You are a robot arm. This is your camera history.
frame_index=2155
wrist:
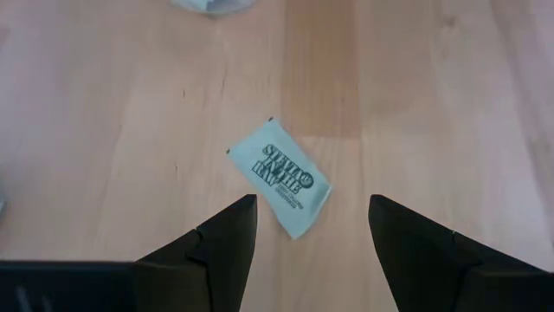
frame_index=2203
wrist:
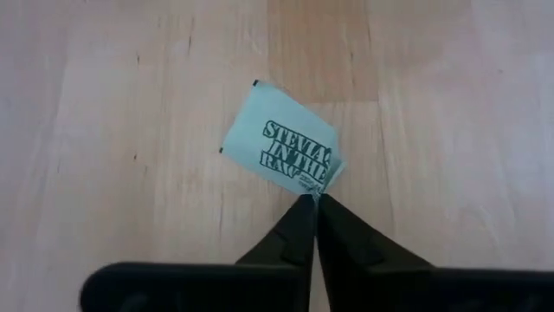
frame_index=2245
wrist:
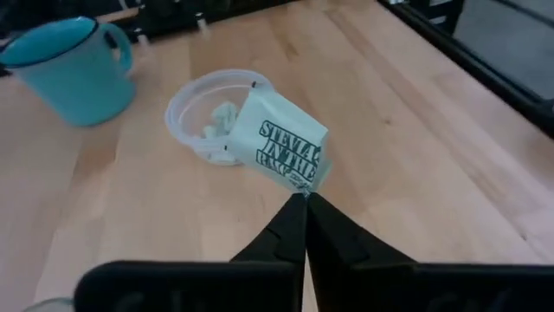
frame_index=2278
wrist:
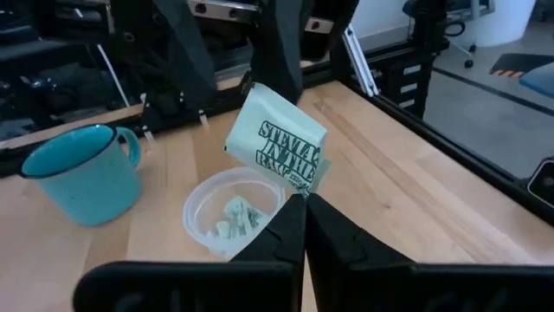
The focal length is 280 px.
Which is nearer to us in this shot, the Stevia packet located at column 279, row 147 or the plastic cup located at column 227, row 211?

Closer: the Stevia packet

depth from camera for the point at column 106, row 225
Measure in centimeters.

About 36.7 centimeters.

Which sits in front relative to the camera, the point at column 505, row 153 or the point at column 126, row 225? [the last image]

The point at column 126, row 225 is closest.

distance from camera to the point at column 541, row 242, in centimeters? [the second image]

That's 10.0 centimeters.

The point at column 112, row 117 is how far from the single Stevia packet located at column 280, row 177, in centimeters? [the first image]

Just about 10.9 centimeters.

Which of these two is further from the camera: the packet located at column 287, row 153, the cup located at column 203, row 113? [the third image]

It would be the cup.

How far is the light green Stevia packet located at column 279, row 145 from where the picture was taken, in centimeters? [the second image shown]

It's roughly 10.7 centimeters from the lens.

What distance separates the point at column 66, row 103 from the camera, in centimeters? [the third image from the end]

Estimated at 11.4 centimeters.

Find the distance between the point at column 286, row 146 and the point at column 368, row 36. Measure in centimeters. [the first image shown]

It comes to 9.6 centimeters.

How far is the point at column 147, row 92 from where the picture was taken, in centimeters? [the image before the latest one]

I'd estimate 39.6 centimeters.

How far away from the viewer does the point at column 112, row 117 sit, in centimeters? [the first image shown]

Roughly 16.9 centimeters.

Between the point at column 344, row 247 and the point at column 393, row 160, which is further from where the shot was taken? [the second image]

The farther one is the point at column 393, row 160.

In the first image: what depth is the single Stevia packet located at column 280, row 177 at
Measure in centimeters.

Roughly 15.5 centimeters.

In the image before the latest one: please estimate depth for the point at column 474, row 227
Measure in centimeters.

Looks like 21.7 centimeters.

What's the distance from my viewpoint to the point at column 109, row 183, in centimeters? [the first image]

I'd say 15.6 centimeters.

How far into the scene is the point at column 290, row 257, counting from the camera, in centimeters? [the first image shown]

The depth is 14.3 centimeters.

